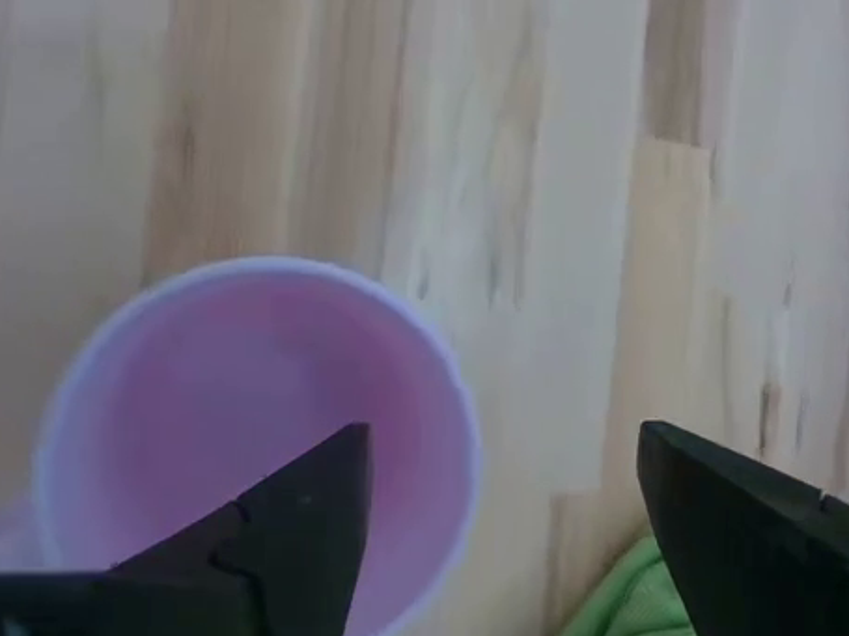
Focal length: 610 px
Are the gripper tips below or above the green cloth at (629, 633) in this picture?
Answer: Above.
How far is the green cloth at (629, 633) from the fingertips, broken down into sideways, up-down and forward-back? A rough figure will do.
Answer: Right: 56mm, down: 122mm, forward: 72mm.
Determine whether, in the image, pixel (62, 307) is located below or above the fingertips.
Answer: Above.
